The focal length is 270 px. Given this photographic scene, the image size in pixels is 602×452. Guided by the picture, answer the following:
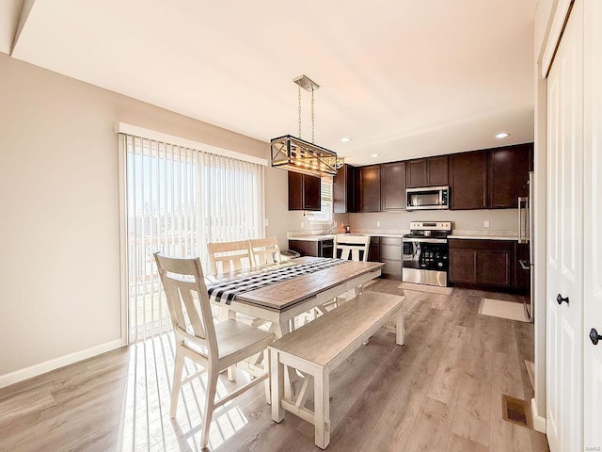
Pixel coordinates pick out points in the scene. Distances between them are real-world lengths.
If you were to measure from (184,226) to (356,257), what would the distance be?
2.10 meters

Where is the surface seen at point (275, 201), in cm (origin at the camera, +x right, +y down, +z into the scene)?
(-43, -40, 446)

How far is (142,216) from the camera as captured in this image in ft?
9.24

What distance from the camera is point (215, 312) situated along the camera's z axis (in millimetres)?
3768

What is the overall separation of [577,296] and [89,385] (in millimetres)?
3018

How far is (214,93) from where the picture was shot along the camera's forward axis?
2652 millimetres

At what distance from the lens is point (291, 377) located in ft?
6.20

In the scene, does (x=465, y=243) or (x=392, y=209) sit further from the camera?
(x=392, y=209)

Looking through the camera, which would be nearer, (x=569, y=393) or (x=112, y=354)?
(x=569, y=393)

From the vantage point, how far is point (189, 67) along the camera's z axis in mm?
2209

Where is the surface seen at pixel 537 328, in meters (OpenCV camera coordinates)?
(1.44, 0.62, 1.63)

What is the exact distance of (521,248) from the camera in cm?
418

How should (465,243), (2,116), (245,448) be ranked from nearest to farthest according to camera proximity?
(245,448) → (2,116) → (465,243)

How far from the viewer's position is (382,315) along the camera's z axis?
86.6 inches

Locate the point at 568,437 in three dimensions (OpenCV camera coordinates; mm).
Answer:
(1091, 861, 1093)

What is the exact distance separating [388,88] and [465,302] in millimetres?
3177

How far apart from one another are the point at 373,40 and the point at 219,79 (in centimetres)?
134

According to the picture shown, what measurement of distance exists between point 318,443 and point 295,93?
2766 mm

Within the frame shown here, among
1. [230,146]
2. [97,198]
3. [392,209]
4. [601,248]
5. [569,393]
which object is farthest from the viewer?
[392,209]

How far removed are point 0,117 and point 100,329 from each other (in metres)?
1.91

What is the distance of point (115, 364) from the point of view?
2357mm

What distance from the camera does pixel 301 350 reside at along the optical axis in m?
1.61

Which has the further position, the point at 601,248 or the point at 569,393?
the point at 569,393
